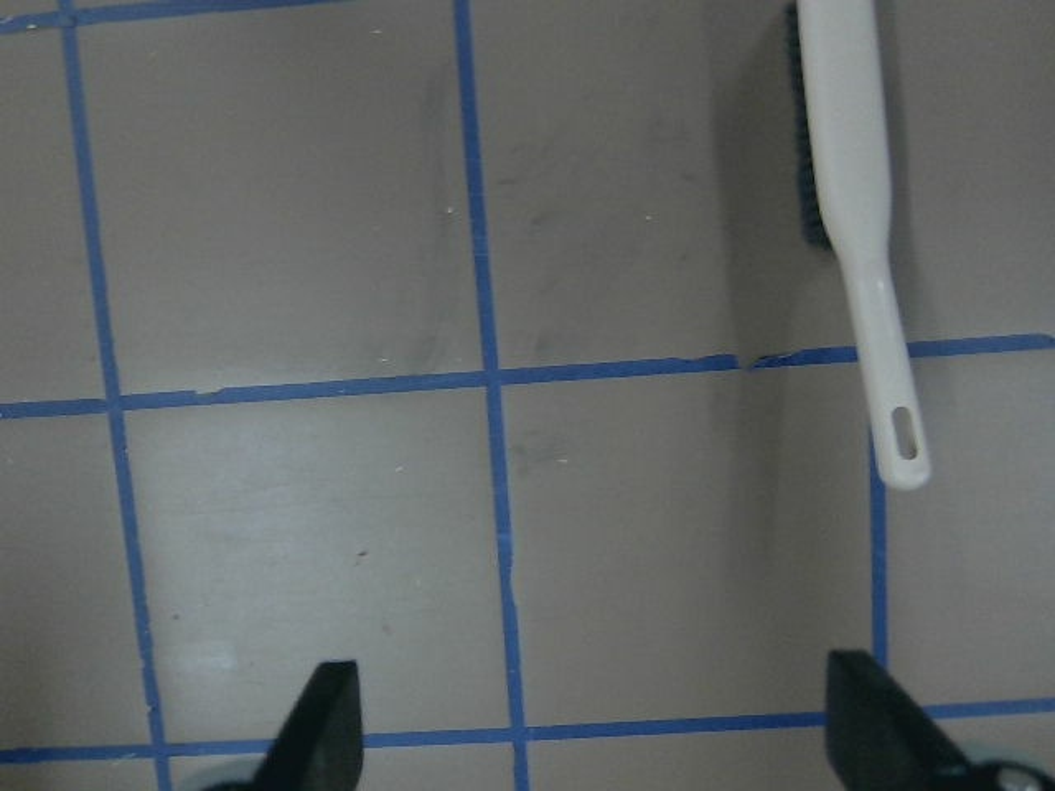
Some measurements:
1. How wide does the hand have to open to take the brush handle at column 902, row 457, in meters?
0.023 meters
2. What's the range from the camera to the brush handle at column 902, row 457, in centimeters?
39.2 centimeters
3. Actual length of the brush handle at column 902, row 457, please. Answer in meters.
0.122 meters
